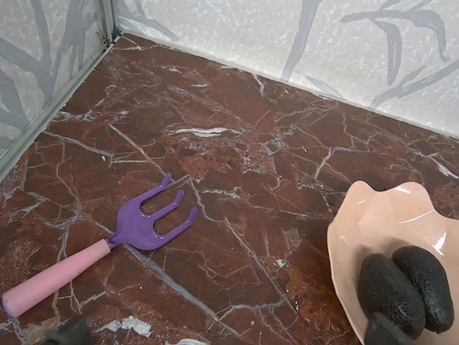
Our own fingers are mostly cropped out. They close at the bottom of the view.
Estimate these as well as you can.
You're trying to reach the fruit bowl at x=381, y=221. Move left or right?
right
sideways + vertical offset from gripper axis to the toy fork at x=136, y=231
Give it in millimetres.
107 millimetres left, 122 millimetres down
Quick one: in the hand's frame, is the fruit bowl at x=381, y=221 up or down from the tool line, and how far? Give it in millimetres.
146 millimetres down
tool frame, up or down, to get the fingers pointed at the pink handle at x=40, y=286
down
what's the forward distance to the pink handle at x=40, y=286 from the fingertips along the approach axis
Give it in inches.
5.6 inches
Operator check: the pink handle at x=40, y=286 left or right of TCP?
left
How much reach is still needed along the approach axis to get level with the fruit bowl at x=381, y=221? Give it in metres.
0.259 metres
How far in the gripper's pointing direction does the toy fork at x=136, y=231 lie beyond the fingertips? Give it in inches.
8.3 inches
